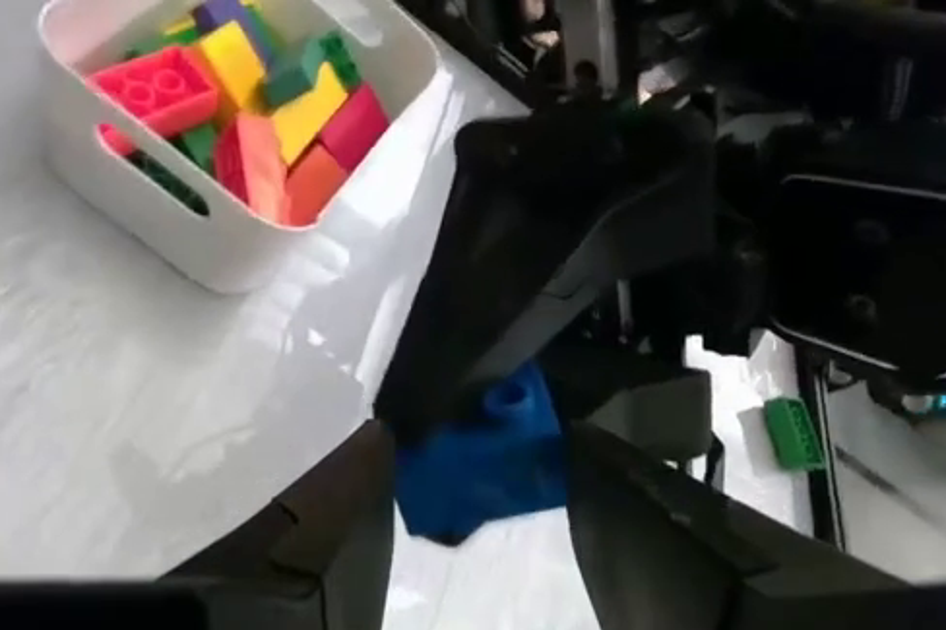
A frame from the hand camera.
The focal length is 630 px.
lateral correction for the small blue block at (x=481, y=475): Right by 0.2 centimetres.
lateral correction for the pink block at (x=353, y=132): Left by 4.5 centimetres.
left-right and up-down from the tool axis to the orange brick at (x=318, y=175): Left by 6.1 centimetres, up by 2.4 centimetres.
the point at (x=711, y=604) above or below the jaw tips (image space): Below.
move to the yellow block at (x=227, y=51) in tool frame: Left by 10.4 centimetres, up by 8.5 centimetres, forward by 25.5 centimetres.
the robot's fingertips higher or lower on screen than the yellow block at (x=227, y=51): Lower.
